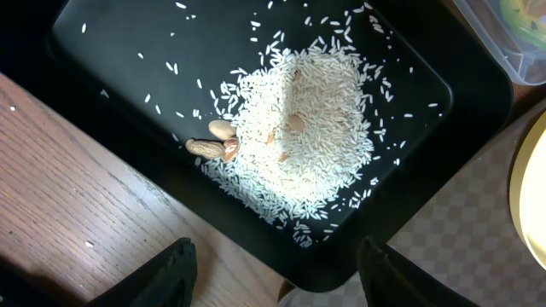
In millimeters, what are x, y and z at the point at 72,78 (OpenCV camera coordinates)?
(-138, -51, 187)

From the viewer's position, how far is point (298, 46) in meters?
0.190

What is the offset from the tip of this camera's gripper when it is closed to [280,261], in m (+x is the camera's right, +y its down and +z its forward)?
(0.005, 0.043, 0.102)

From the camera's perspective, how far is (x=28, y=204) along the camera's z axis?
0.211 meters

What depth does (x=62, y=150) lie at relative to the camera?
20.3cm

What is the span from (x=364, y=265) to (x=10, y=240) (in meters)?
0.271

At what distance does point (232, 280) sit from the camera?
236mm

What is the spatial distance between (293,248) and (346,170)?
0.250 feet

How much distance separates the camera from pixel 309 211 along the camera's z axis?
21.9cm

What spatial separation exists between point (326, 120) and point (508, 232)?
0.188 metres

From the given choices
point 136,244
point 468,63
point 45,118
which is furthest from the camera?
point 136,244

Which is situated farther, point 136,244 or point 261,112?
point 136,244

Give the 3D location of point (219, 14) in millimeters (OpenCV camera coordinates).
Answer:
(-37, -93, 183)

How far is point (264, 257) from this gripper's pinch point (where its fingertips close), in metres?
0.097

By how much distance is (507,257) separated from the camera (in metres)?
0.237

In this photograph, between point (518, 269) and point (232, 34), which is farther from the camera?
point (518, 269)

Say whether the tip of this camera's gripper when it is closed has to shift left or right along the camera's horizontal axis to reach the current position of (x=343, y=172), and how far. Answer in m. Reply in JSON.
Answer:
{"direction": "right", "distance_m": 0.053}

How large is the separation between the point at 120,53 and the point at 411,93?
207 mm

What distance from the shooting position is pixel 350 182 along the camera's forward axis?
215mm

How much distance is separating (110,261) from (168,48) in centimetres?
17.7

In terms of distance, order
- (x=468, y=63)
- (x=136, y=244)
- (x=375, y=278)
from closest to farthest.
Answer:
1. (x=375, y=278)
2. (x=468, y=63)
3. (x=136, y=244)

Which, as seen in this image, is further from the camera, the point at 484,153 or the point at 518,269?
the point at 518,269

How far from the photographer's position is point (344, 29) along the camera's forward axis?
18.9cm

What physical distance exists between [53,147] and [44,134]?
1.1 centimetres

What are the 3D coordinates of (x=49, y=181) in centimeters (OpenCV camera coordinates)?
(-17.1, 2.1, 20.8)

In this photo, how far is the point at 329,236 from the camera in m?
0.225

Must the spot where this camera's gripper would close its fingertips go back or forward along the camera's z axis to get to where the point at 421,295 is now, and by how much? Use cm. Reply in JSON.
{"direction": "back", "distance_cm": 3.7}
